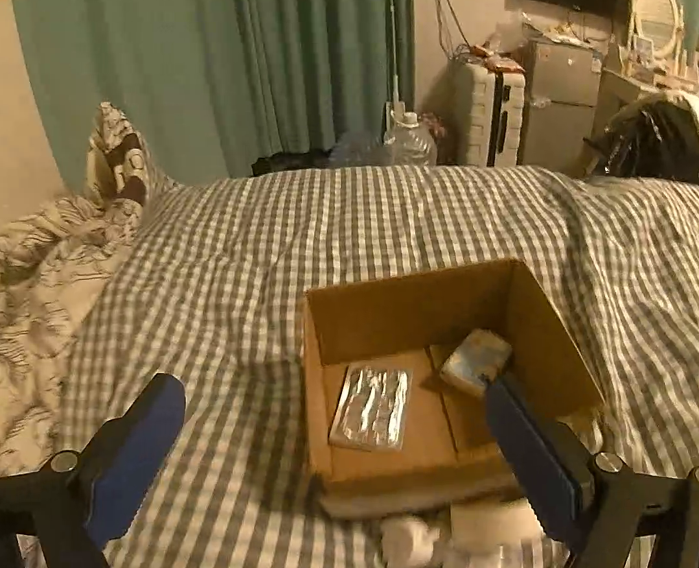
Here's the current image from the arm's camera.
* **shallower of the spot at [291, 103] and the spot at [661, 260]:** The spot at [661, 260].
* **the spot at [565, 26] minus the spot at [113, 224] depth:** 120.8 centimetres.
* **true distance the spot at [413, 162] to the spot at [238, 365]:** 141.7 centimetres.
